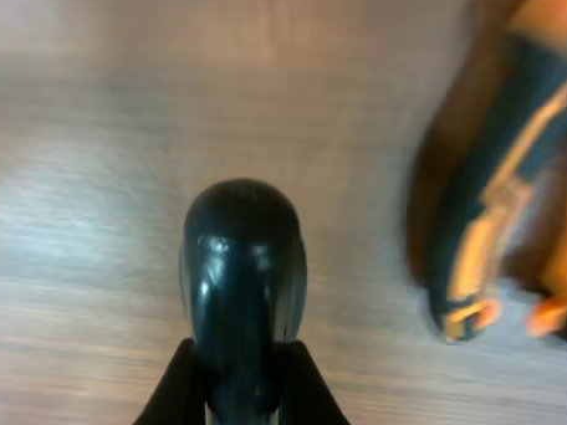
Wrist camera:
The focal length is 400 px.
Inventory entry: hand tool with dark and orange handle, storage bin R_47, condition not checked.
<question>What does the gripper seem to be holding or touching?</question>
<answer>A shiny black, rounded object</answer>
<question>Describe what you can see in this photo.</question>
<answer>The photo is a blurry view of a brownish-grey surface. A dark, rounded shape rises from the bottom edge near the middle. On the right, partly cut off by the edge, are dark and orange objects that look like tools or handles.</answer>
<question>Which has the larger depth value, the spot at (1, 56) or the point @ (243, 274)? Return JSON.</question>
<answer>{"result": "spot at (1, 56)"}</answer>
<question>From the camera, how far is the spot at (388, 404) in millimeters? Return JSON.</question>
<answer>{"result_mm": 178}</answer>
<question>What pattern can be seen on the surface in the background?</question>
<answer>It has faint horizontal streaks and lines, like wood grain or boards.</answer>
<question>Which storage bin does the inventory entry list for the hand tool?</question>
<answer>The entry lists storage bin R_47.</answer>
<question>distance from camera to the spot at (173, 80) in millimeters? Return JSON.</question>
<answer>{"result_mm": 109}</answer>
